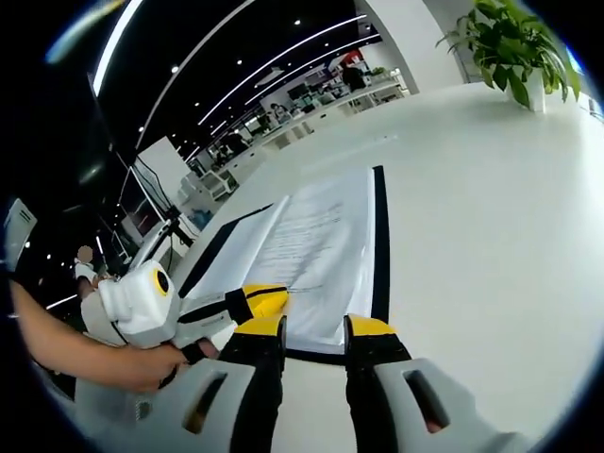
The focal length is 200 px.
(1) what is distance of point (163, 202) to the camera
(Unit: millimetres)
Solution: 556 mm
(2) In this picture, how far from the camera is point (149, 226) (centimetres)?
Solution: 58.8 cm
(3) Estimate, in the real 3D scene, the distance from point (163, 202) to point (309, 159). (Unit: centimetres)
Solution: 53.1 cm
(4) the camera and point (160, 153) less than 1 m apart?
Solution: Nope
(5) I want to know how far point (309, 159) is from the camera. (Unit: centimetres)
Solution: 62.2 cm
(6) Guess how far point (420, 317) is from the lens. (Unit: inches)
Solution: 5.1 in
